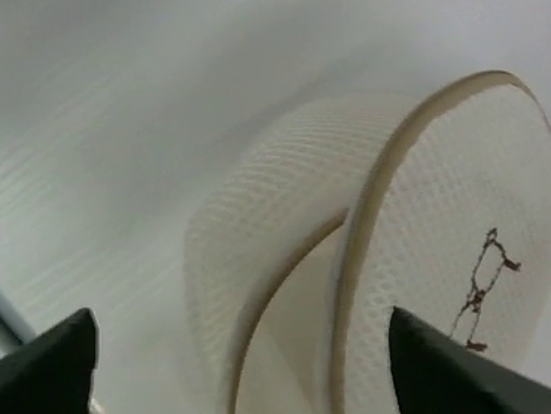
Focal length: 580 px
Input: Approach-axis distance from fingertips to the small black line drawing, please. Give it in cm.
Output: 5.9cm
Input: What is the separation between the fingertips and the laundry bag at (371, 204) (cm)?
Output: 5.6cm
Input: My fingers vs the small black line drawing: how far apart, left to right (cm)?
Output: 9.6cm right
